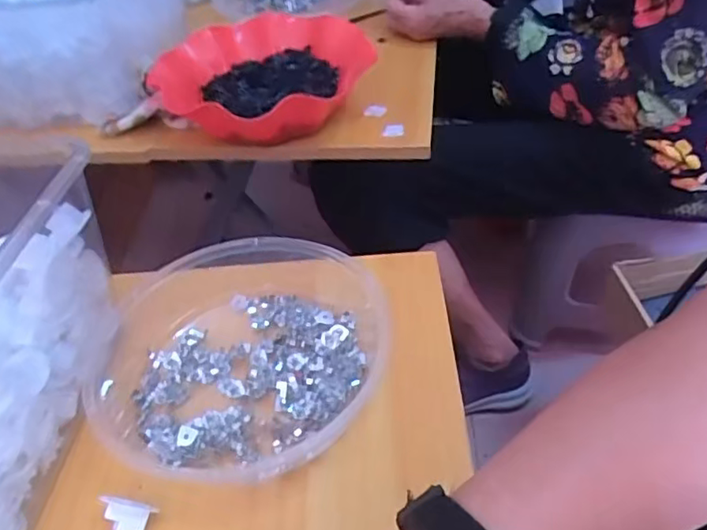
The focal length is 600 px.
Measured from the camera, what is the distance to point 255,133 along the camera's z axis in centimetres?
58.3

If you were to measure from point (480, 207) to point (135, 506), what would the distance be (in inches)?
22.44

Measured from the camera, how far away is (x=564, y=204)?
0.77 m

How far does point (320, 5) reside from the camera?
0.90 metres

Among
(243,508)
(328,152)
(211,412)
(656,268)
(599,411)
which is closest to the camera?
(599,411)

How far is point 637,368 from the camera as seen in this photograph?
9.88 inches

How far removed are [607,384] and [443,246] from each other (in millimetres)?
548

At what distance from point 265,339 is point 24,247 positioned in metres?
0.17

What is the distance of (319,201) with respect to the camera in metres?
0.80

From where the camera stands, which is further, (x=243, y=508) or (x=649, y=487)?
(x=243, y=508)

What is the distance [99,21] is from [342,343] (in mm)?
433

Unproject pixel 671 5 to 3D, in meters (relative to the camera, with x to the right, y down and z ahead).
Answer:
(0.305, -0.248, 0.580)

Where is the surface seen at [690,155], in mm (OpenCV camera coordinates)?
(385, -124, 693)

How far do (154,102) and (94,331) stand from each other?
311 millimetres

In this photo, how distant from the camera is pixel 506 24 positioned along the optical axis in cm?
70.1

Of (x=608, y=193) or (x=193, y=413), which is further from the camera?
(x=608, y=193)

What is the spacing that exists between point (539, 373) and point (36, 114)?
0.85 metres

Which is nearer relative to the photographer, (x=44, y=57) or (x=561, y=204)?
(x=44, y=57)

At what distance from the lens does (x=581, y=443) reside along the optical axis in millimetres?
237

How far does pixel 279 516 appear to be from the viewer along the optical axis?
0.34 meters

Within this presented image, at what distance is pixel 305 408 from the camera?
1.242 feet

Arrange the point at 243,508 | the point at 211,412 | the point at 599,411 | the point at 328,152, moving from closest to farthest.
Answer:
the point at 599,411
the point at 243,508
the point at 211,412
the point at 328,152

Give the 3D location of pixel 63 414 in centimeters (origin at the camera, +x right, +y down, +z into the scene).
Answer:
(-18.2, 9.3, 37.8)
